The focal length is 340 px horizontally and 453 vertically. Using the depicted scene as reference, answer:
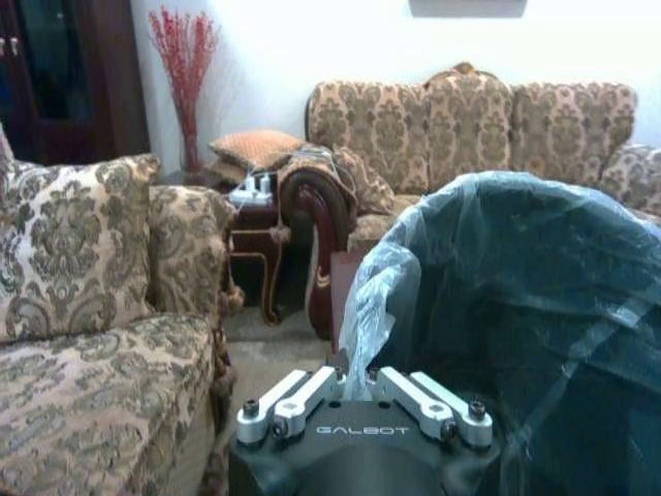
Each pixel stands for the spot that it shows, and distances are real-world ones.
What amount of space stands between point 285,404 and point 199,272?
0.97 metres

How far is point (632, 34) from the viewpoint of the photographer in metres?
2.22

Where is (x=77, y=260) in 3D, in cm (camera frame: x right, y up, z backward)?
(-67.9, -2.3, -88.0)

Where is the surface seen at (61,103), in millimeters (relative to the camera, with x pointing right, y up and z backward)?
(-1540, 614, -1878)

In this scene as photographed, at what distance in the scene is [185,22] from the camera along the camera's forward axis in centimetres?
210.3

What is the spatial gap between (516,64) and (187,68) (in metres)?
2.15

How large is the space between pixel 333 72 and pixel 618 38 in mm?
1907

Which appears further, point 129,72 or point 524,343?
point 129,72

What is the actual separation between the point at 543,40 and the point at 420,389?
8.887 feet

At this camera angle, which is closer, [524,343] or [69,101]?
[524,343]

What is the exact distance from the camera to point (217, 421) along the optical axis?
3.806 ft

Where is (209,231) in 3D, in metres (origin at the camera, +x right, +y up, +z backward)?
(-0.391, 0.041, -1.042)

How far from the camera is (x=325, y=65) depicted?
7.280ft

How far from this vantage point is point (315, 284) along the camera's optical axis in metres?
1.62

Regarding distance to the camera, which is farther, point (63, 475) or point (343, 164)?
point (343, 164)

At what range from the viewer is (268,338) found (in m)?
1.68

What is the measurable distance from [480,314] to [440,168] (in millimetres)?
1919

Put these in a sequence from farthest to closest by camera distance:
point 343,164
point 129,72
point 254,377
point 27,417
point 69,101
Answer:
point 129,72 → point 69,101 → point 343,164 → point 254,377 → point 27,417

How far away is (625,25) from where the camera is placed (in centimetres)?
220.2

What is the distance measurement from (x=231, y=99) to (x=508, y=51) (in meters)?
1.87

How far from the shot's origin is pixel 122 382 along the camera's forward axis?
0.72 meters

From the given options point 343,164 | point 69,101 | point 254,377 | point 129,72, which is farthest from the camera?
point 129,72

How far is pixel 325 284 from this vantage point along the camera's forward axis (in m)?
1.58
